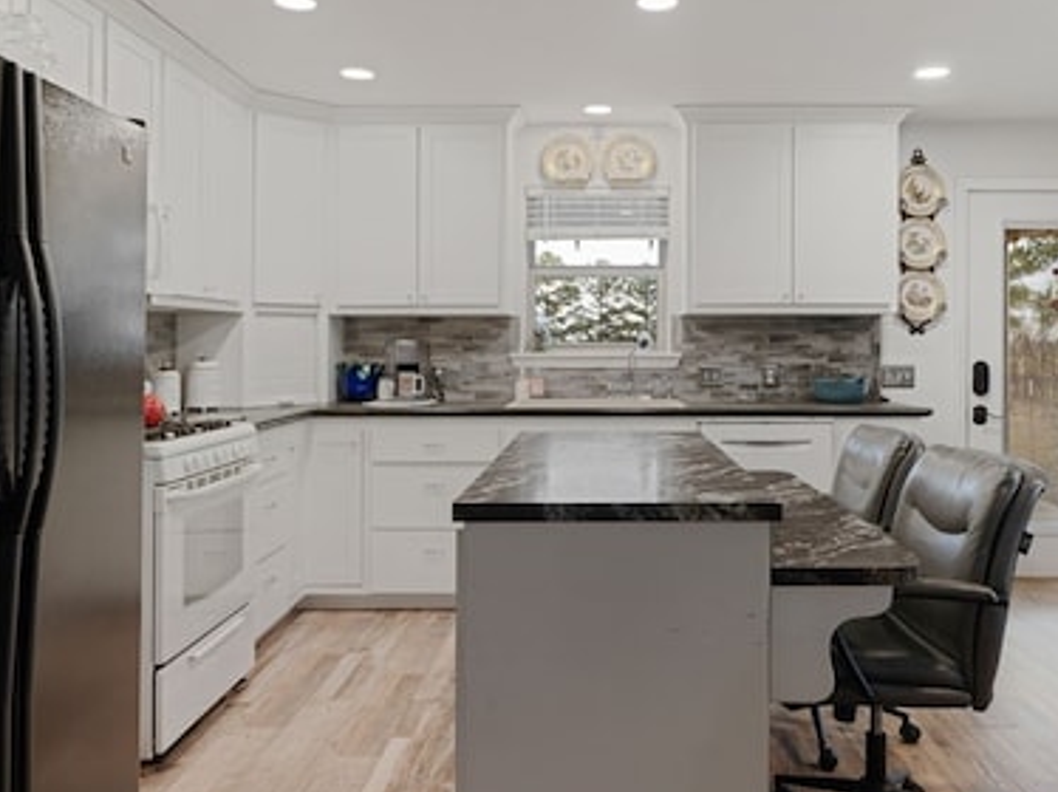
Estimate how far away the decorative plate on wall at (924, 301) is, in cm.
509.0
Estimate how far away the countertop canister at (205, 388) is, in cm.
410.9
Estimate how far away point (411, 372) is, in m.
5.129
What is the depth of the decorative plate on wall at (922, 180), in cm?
509.8
